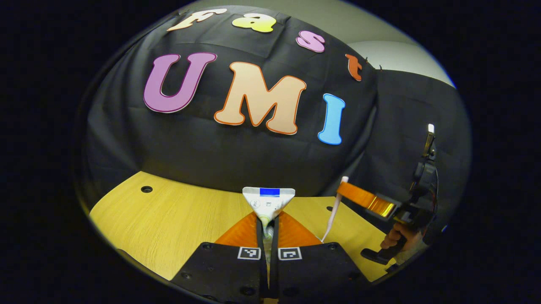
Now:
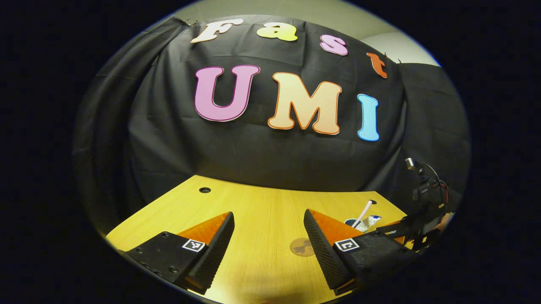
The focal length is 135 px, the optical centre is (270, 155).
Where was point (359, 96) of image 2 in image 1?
[325, 95]
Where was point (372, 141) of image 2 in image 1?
[334, 145]
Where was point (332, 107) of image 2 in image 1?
[292, 104]
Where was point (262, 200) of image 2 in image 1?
[205, 205]
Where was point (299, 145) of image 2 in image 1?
[249, 143]
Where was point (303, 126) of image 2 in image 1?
[255, 123]
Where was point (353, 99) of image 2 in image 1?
[318, 98]
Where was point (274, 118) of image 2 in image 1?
[222, 111]
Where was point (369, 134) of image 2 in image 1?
[330, 137]
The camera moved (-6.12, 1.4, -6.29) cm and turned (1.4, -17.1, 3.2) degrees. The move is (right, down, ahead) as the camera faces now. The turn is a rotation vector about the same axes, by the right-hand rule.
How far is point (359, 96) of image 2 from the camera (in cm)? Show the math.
In image 1: (325, 95)
Lens distortion: too large to triangulate
Depth: about 54.8 cm
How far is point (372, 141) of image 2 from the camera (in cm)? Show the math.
In image 1: (334, 145)
Lens distortion: too large to triangulate
Depth: about 60.6 cm
